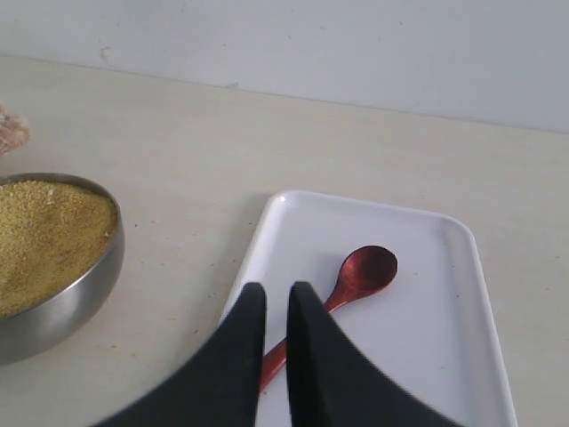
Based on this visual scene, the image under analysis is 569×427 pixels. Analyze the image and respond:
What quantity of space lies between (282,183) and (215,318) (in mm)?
192

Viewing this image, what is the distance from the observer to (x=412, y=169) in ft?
1.716

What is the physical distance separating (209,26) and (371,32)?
23.2 centimetres

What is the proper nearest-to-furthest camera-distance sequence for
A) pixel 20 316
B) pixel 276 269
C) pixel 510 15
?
1. pixel 20 316
2. pixel 276 269
3. pixel 510 15

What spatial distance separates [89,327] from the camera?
0.319m

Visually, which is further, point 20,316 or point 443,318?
point 443,318

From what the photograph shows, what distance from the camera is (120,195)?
449 mm

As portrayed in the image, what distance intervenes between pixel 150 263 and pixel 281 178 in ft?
0.590

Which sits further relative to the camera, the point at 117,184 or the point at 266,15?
the point at 266,15

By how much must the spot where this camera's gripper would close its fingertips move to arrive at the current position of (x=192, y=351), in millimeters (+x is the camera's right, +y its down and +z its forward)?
(-63, 78, 188)

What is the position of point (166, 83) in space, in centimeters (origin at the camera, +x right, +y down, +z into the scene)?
(-18.3, -17.6, 69.3)

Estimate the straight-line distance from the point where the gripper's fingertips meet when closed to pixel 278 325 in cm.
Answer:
21.9

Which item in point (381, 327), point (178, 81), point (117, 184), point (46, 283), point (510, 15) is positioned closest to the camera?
point (46, 283)

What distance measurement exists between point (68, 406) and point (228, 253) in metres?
0.163

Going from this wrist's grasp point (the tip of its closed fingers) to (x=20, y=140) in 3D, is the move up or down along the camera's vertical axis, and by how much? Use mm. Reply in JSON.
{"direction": "up", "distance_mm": 82}

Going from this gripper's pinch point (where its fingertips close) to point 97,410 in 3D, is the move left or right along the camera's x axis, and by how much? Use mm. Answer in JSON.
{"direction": "left", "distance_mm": 113}

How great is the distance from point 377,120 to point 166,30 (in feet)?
1.117

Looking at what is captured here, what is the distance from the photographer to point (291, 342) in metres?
0.110

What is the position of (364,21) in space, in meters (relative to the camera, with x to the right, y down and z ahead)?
(0.109, -0.232, 0.589)

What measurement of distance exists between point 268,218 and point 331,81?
308mm

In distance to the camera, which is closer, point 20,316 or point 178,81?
point 20,316

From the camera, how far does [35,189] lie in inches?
13.42

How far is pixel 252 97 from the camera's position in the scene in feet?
2.188

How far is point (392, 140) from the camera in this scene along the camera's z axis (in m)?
0.578

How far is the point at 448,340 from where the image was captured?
32.9 cm

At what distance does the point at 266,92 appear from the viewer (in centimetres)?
68.1

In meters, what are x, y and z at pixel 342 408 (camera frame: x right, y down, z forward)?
(0.009, 0.030, 0.063)
